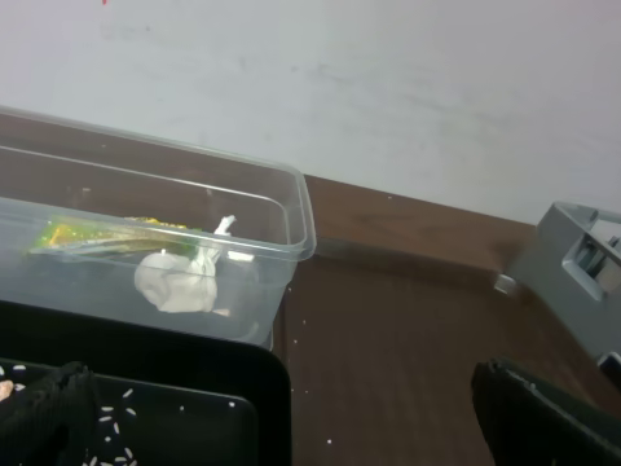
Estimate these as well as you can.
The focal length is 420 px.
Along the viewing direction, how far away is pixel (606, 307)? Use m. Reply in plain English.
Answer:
From where the picture was taken, pixel (606, 307) is about 0.401 m away.
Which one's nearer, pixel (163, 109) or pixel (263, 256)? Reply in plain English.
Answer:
Of pixel (163, 109) and pixel (263, 256), the lower depth value goes to pixel (263, 256).
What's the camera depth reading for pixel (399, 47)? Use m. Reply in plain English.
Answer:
Judging by eye, pixel (399, 47) is 0.551 m from the camera.
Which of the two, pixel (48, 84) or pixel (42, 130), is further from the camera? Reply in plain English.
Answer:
Of pixel (48, 84) and pixel (42, 130), the one with the larger depth is pixel (48, 84).
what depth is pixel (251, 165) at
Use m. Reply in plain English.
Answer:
Judging by eye, pixel (251, 165) is 0.357 m from the camera.
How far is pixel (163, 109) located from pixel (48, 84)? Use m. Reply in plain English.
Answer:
The Euclidean distance from pixel (163, 109) to pixel (48, 84) measures 0.153 m.
